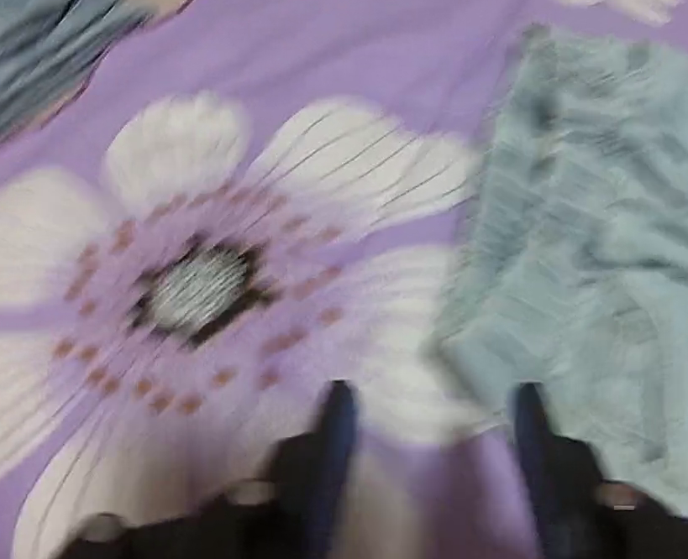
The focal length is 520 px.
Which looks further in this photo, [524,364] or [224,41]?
[224,41]

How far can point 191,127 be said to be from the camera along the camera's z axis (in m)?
0.226

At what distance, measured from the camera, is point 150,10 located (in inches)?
10.89

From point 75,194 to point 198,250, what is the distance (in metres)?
0.069

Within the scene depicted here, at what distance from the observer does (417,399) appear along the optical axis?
15.8 centimetres

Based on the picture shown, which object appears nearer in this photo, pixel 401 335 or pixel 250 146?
pixel 401 335

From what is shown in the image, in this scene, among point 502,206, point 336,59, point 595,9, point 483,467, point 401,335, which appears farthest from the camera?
point 595,9

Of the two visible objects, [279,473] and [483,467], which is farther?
[483,467]

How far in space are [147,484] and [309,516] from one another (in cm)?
8.3

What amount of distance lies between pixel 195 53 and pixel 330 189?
13.0 centimetres

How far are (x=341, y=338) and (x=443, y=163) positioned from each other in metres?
0.099

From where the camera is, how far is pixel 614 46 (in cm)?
26.3

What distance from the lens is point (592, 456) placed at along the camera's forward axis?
0.283 ft

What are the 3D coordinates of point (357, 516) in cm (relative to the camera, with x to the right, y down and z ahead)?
(0.2, 6.7, 13.6)

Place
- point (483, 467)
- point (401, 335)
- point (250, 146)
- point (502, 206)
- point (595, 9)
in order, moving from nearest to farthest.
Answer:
point (483, 467) < point (401, 335) < point (502, 206) < point (250, 146) < point (595, 9)

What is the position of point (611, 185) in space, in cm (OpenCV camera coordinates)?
(11.9, -4.3, 20.7)

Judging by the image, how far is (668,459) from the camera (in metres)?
0.142

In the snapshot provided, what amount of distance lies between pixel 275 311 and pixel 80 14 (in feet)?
0.743

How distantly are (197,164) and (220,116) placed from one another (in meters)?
0.034

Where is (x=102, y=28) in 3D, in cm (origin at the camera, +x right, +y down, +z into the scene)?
(-14.5, -13.9, 24.8)

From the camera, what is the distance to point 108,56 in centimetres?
25.0

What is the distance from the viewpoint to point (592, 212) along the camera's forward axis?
197mm

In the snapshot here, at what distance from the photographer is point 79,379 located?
153mm
